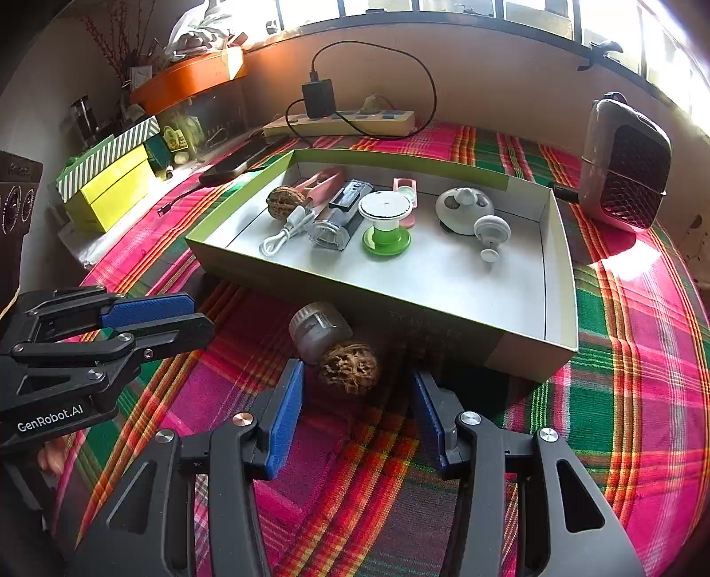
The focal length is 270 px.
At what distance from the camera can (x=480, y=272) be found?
160 millimetres

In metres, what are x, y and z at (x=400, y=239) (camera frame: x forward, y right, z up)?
(0.179, 0.032, 0.039)

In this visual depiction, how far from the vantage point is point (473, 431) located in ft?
0.227

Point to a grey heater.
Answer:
(626, 164)

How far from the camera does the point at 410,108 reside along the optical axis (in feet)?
1.301

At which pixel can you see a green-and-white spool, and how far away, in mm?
(385,222), 161 mm

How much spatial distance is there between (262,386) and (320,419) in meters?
0.036

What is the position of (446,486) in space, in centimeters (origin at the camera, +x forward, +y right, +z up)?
(9.1, 3.9, -8.0)

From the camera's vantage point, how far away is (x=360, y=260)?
6.99 inches

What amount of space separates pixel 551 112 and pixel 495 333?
45.7 cm

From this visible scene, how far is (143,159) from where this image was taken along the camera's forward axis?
33.5 cm

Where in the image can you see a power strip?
(342, 122)

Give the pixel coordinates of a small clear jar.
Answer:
[317,331]

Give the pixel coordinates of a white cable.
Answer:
(284, 233)

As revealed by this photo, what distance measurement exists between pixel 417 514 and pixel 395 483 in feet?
0.058

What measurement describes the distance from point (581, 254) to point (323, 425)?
0.228 m

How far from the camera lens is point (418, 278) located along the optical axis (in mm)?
163

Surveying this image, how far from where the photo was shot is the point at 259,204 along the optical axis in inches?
8.85

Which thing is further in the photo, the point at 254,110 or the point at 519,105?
the point at 254,110

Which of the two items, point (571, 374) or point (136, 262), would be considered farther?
point (136, 262)

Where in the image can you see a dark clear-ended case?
[337, 218]

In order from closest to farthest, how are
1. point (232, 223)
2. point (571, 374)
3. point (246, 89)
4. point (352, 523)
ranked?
point (352, 523) < point (571, 374) < point (232, 223) < point (246, 89)

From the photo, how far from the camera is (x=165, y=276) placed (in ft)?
0.660
